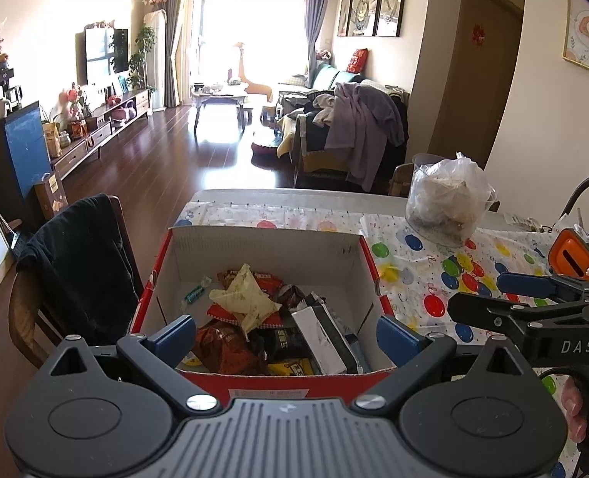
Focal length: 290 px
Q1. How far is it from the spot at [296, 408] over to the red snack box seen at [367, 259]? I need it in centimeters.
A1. ~33.7 cm.

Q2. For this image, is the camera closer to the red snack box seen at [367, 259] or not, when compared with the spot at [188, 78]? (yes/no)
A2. Yes.

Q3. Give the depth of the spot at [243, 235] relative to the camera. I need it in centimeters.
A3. ~40.1 cm.

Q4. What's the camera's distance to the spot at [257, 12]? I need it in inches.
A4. ~134.3 in.

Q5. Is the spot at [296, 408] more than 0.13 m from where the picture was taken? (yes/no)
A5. No.

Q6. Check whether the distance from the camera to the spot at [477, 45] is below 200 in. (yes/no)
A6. Yes.

